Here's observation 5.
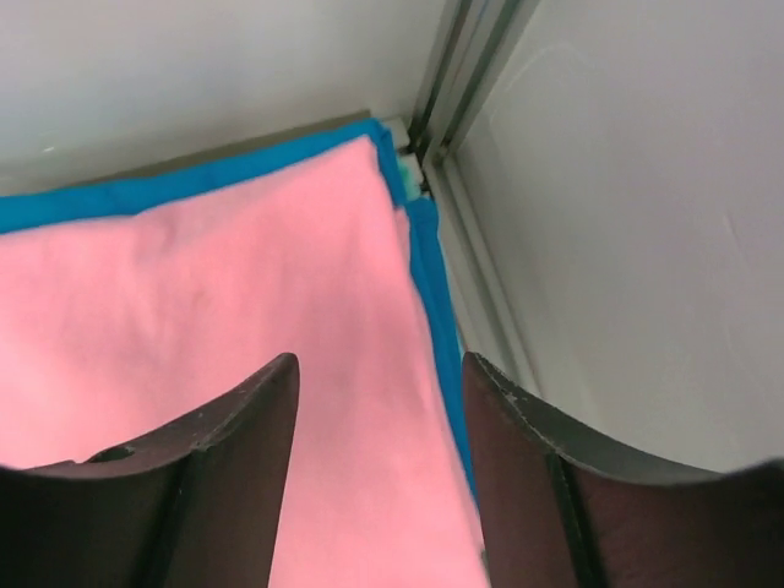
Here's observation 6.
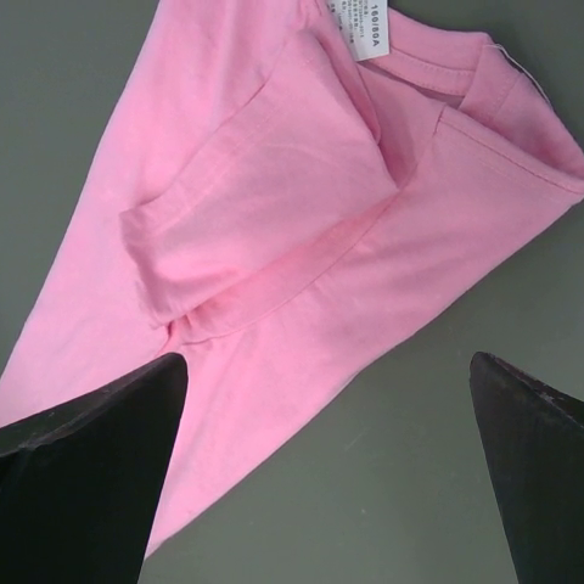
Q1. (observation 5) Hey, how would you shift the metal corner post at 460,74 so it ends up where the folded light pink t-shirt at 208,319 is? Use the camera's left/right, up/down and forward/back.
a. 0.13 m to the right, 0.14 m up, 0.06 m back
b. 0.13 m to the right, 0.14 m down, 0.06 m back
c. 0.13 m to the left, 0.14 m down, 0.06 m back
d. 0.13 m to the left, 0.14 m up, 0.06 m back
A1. c

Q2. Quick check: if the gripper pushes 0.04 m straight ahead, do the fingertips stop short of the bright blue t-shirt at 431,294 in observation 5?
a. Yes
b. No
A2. a

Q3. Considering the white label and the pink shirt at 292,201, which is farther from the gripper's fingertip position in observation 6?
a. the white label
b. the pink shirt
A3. a

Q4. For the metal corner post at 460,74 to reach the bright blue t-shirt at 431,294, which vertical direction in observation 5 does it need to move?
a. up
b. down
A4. b

